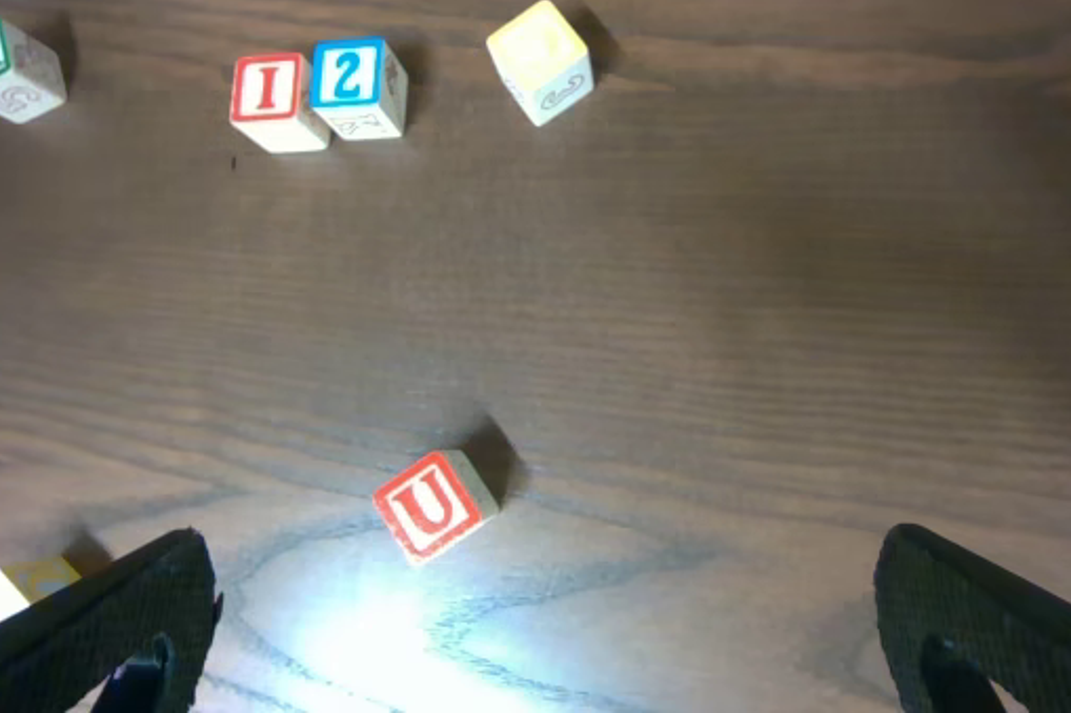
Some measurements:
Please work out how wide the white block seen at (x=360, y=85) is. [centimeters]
It's about 3.9 centimeters across.

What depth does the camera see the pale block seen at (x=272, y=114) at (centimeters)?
Looks like 27.5 centimeters.

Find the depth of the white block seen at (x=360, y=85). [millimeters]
270 millimeters or so.

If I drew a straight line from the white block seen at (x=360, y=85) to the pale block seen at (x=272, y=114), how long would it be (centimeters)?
That's roughly 3.9 centimeters.

